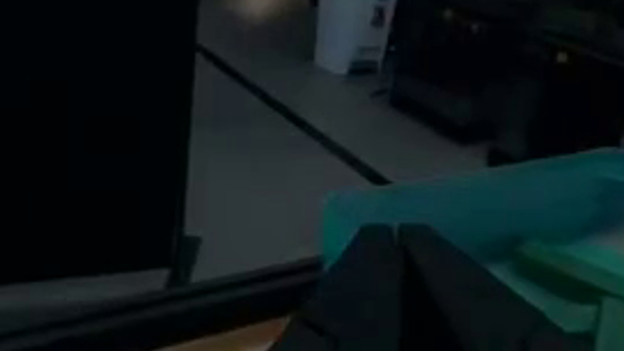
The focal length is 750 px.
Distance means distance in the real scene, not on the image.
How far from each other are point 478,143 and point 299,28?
174.3 cm

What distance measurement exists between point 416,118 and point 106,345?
2.980 metres

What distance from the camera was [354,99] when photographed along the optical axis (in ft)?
11.120

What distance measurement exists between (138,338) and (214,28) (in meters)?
4.023

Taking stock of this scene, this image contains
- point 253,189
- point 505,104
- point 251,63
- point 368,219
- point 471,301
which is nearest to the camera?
point 471,301

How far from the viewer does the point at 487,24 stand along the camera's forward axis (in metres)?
2.875

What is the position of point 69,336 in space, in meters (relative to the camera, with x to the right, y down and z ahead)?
(-0.107, 0.071, 0.334)

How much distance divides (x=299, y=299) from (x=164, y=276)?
58.91 inches

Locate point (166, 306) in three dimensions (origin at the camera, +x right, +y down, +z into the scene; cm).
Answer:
(-7.0, 6.3, 36.5)

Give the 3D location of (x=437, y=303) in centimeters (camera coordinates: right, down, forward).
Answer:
(1.3, 1.4, 8.0)

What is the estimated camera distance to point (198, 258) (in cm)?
206.5

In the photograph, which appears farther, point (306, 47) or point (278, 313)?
point (306, 47)

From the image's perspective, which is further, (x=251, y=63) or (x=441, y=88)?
(x=251, y=63)

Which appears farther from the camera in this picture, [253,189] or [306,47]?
[306,47]

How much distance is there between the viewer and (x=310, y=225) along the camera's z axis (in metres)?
2.296

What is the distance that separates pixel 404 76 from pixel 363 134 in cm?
45.9

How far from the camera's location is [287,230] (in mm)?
2251

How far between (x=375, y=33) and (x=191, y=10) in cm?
216.8

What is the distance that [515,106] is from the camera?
281.8 centimetres

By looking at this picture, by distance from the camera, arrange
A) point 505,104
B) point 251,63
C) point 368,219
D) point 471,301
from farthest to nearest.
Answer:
1. point 251,63
2. point 505,104
3. point 368,219
4. point 471,301

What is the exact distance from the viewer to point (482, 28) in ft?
9.500

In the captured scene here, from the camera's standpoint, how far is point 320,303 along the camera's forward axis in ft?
0.262

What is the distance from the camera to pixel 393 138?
3.032 meters
